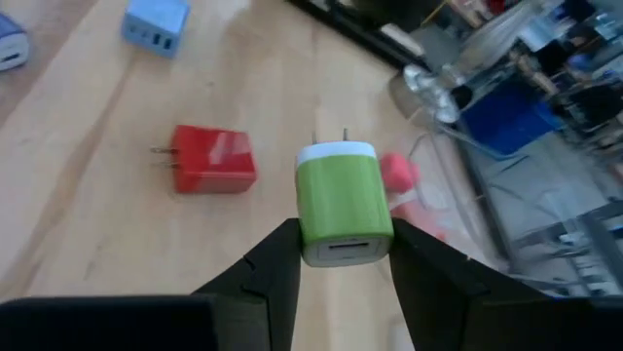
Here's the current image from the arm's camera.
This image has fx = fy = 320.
Which way should the wrist shift in the image, left or right, to go from hovering above the light blue charger at pixel (156, 22) to hovering above the green charger at pixel (340, 199)?
right
To drag the light blue charger at pixel (156, 22) toward the centre of the photo, which way should it be pulled, left or right?
right
Does a band rising from the image's bottom edge touch the red charger at pixel (211, 160) before it touches the light blue charger at pixel (156, 22)?
yes
Tallying items from right to left across the image, does the green charger at pixel (340, 199) get tallied before the red charger at pixel (211, 160)?
yes
In which direction, left or right, would the red charger at pixel (211, 160) travel across the frame if it were taken away from the middle?
left
